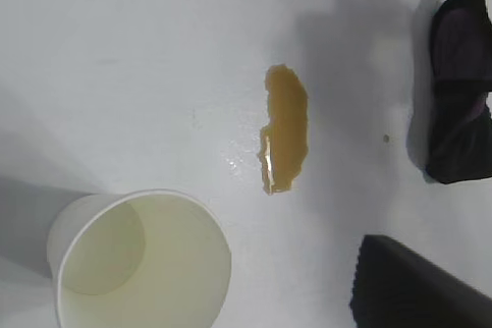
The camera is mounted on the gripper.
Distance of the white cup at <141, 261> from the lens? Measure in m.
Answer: 0.27 metres from the camera.
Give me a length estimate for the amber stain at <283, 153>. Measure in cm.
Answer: 7 centimetres, roughly.
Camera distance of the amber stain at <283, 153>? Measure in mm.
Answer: Its depth is about 310 millimetres.
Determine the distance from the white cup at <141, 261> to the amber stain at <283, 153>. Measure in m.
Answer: Around 0.11 metres, point to point.
